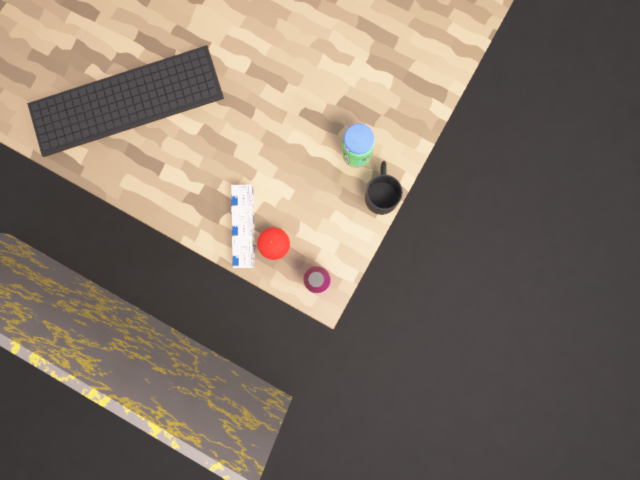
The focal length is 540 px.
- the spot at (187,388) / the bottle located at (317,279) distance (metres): 0.49
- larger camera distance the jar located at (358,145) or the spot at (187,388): spot at (187,388)
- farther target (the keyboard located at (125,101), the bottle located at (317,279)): keyboard
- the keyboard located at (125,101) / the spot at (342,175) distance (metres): 0.52
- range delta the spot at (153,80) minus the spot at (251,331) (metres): -0.58
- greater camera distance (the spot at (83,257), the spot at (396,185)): spot at (83,257)
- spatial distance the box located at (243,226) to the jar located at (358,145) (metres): 0.30
